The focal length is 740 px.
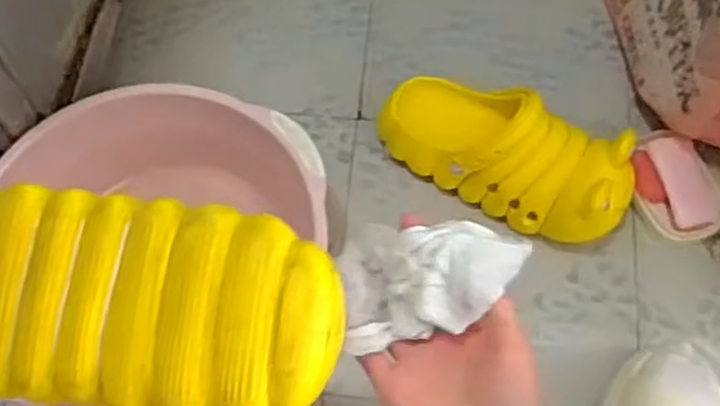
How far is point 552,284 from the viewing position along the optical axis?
2.490 ft

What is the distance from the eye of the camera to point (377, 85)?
0.843 meters

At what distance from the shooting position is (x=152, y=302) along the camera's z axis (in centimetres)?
33.6

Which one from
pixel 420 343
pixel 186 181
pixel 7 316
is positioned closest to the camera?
pixel 7 316

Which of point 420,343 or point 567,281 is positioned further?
point 567,281

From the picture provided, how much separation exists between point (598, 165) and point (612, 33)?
249 mm

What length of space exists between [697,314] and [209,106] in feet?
1.713

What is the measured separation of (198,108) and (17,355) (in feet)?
1.112

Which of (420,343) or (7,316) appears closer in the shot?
(7,316)

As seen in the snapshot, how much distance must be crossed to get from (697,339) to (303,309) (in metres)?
0.563

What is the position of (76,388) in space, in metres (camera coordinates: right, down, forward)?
(-0.134, 0.087, 0.347)

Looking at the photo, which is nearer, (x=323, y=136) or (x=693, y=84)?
(x=693, y=84)

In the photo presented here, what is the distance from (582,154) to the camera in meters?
0.711

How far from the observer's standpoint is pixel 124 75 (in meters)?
0.837

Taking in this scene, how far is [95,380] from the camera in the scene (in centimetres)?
34.4

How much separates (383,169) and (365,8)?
0.218m

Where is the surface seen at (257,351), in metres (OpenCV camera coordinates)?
(-0.044, 0.063, 0.313)

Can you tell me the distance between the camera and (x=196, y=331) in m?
0.326

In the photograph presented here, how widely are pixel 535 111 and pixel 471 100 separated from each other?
0.063 m

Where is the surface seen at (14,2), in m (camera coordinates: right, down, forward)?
(-0.290, -0.168, 0.616)

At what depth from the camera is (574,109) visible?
2.744 ft

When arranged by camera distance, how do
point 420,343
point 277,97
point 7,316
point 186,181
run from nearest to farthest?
point 7,316 → point 420,343 → point 186,181 → point 277,97

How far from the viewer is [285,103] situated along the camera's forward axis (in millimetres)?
836
